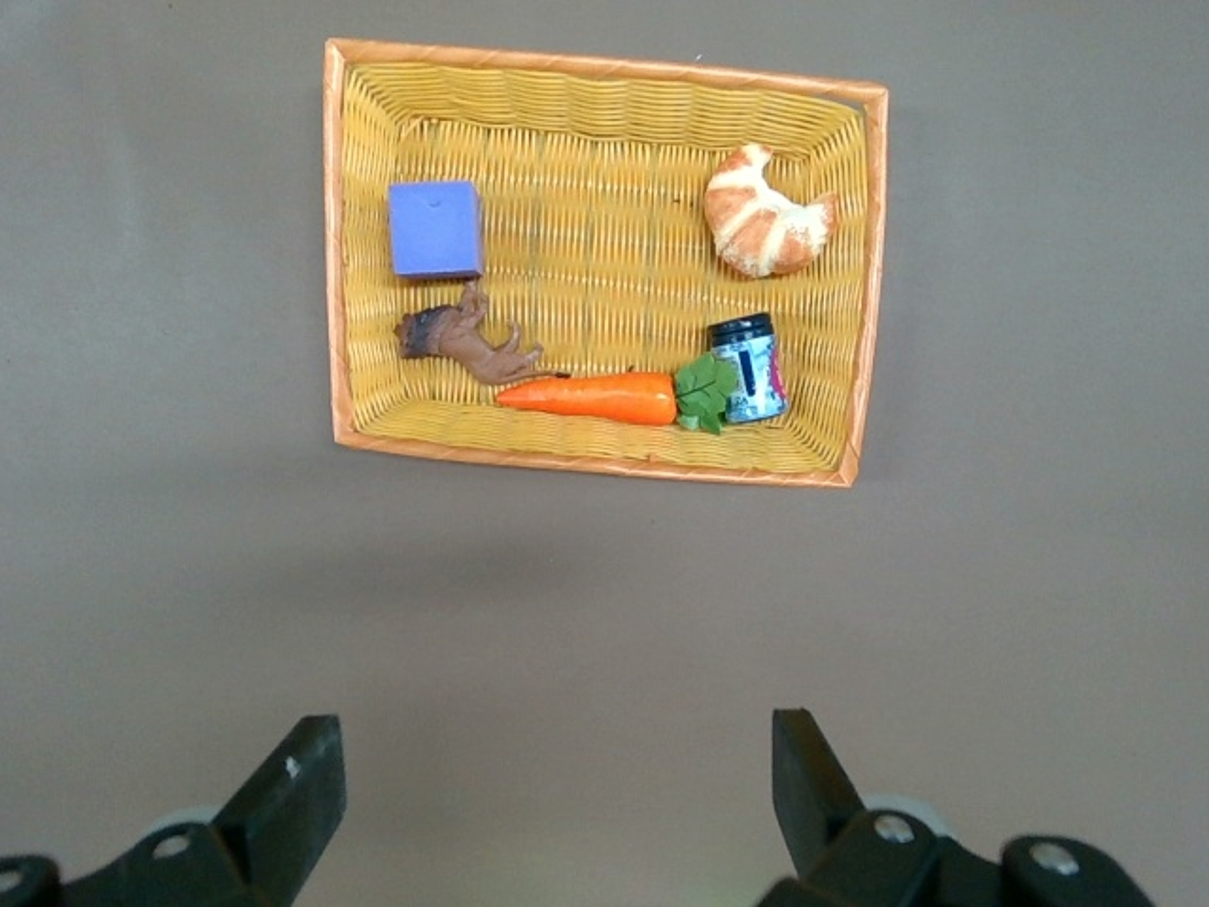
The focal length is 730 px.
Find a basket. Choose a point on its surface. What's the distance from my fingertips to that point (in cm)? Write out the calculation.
Where the fingertips would meet: pixel (560, 722), depth: about 16.4 cm
Basket: pixel (590, 155), depth: about 56.9 cm
Forward = object depth - fingertip depth = 56.9 - 16.4 = 40.5 cm
Right of the fingertips: about -0.4 cm
Down from the fingertips: about -29.4 cm
Total distance = sqrt(forward^2 + right^2 + down^2) = sqrt(40.5^2 + (-0.4)^2 + (-29.4)^2) = 50.0 cm
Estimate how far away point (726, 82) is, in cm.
50.2
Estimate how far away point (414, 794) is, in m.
0.642
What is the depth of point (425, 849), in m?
0.649
